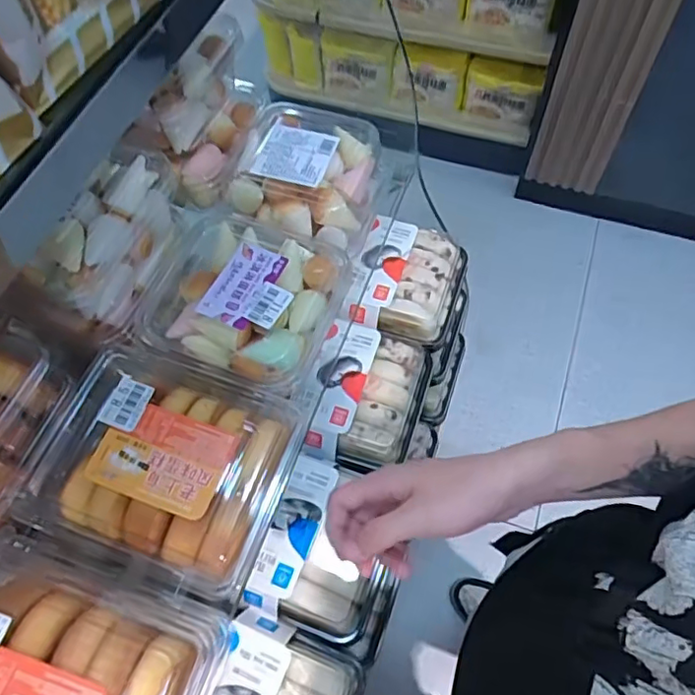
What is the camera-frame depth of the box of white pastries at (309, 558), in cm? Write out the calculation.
Edge pixels: (356, 473), (293, 626)
Physical size across the line of sight ~ 15.9 cm
Size in pixels = sqrt((356 - 293)**2 + (626 - 473)**2) = 165 px
Focal length ~ 590 px
Distance from the camera = focal length * physical size / size in pixels = 590 * 15.9 / 165 = 56.9 cm
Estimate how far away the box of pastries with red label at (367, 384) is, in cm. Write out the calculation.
Edge pixels: (367, 326), (330, 461)
Physical size across the line of sight ~ 15.2 cm
Size in pixels = sqrt((367 - 330)**2 + (461 - 326)**2) = 140 px
Distance from the camera = focal length * physical size / size in pixels = 590 * 15.2 / 140 = 64.1 cm
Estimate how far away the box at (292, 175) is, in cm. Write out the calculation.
Edge pixels: (232, 173), (372, 217)
Physical size across the line of sight ~ 14.6 cm
Size in pixels = sqrt((372 - 232)**2 + (217 - 173)**2) = 147 px
Distance from the camera = focal length * physical size / size in pixels = 590 * 14.6 / 147 = 58.6 cm
